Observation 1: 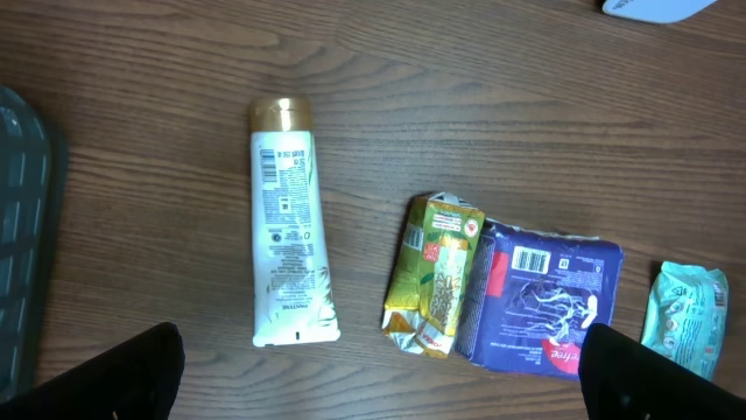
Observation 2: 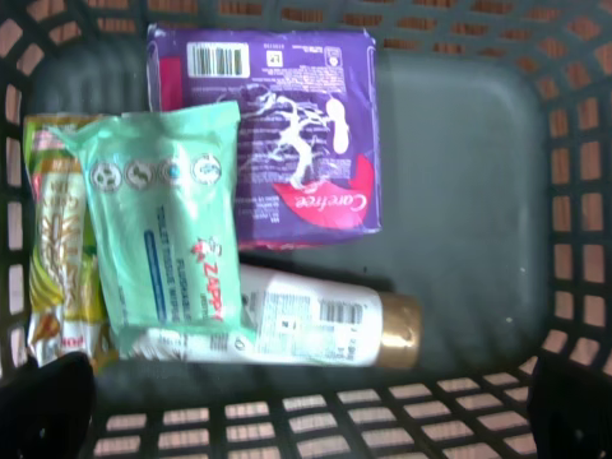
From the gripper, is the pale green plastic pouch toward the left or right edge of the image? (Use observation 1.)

Right.

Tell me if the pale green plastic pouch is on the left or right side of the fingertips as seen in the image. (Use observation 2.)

Left.

